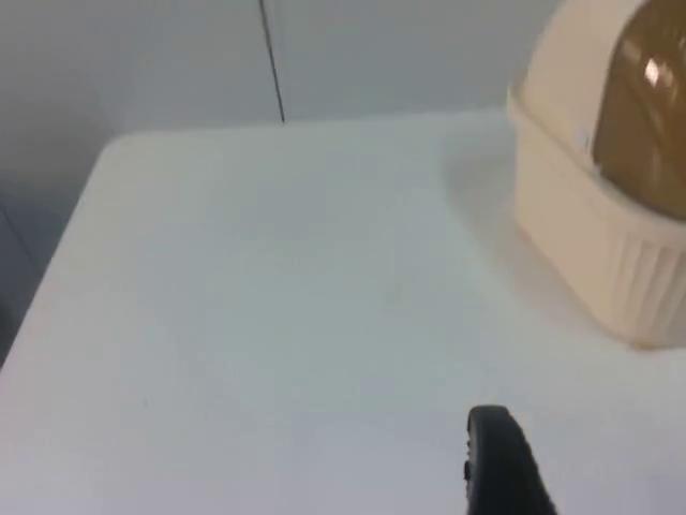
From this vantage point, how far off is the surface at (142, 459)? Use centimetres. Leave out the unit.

45.5

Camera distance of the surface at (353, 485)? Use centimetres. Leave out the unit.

42.9

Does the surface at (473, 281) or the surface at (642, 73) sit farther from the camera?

surface at (473, 281)

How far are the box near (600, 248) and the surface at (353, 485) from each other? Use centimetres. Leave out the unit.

24.4

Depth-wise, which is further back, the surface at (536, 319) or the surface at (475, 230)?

surface at (475, 230)

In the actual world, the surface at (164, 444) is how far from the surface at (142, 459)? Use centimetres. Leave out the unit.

1.7

